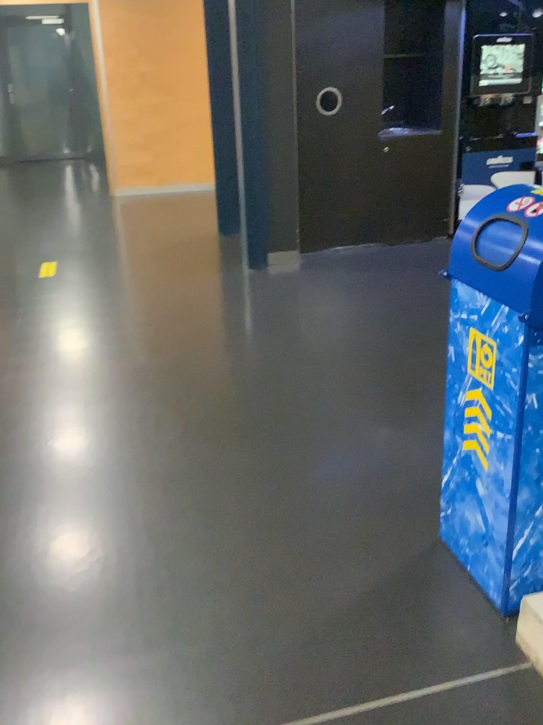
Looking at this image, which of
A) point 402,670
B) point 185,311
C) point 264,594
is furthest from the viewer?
point 185,311

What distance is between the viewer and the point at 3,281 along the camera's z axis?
16.3 feet

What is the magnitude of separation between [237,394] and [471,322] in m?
1.65

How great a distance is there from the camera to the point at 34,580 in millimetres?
2201

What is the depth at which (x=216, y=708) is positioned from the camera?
69.3 inches

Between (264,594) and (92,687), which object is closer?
(92,687)

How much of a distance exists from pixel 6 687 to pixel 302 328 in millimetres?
2503

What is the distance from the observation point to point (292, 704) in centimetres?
175

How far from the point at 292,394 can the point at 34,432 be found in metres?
1.10

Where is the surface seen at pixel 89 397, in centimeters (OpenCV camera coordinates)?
(-82, 16, 332)

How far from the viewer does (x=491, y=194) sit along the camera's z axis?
190cm

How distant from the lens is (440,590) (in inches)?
82.4

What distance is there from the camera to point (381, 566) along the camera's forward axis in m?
2.21

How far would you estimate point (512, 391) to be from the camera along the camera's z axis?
1.81m

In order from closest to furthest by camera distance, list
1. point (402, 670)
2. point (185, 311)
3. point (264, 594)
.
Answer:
point (402, 670) → point (264, 594) → point (185, 311)

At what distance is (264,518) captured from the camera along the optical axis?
244 cm

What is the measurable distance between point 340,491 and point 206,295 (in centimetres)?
231

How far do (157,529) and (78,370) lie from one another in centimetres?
141

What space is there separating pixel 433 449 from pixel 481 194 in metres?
1.18

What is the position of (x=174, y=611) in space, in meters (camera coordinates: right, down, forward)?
(-0.26, 0.68, 2.06)

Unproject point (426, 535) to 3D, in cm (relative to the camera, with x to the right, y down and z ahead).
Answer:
(49, 55, 235)

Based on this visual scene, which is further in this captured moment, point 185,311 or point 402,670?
point 185,311
